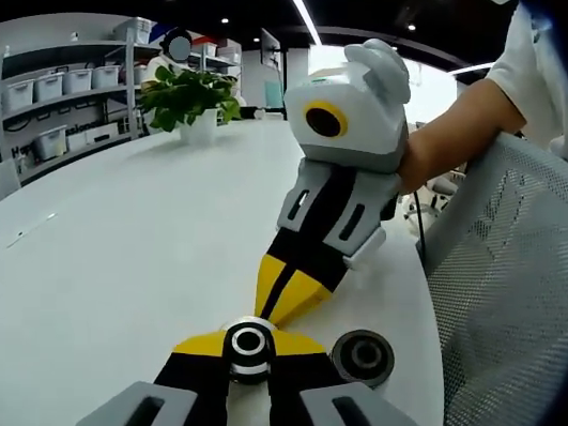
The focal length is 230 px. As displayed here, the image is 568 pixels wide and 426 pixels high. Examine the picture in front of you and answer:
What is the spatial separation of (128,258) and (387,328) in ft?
0.83

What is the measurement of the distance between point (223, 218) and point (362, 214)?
0.19 metres

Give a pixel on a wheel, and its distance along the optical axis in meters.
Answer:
[248, 343], 0.115 meters

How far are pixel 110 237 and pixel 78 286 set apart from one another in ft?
0.30

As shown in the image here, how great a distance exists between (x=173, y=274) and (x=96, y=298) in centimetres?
8.1

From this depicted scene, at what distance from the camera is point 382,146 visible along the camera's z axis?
0.12m

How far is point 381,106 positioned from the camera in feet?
0.36

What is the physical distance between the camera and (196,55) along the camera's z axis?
8.872 ft

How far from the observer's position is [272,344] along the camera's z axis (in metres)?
0.10

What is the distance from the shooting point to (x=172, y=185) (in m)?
0.38

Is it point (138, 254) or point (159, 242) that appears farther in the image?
point (159, 242)

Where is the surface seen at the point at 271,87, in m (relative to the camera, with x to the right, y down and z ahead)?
(-0.089, -1.156, 1.854)

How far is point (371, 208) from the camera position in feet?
0.45

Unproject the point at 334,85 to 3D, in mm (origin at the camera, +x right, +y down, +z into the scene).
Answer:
(29, -70, 108)

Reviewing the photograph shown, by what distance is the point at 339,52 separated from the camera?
4.36 meters

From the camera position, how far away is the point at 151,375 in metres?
0.10

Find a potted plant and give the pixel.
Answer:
(187,95)

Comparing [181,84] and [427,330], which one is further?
[181,84]
